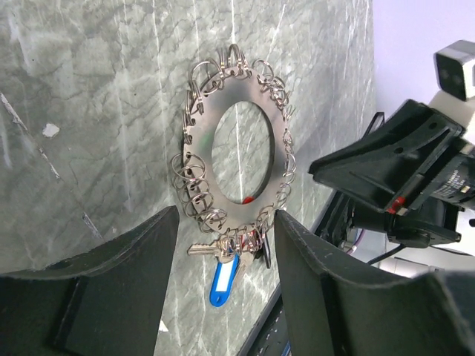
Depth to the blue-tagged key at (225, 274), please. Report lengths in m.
From where the picture was taken, the blue-tagged key at (225, 274) is about 0.24 m away.
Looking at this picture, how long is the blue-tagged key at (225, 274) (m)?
The true length of the blue-tagged key at (225, 274), not its pixel size, is 0.04 m.
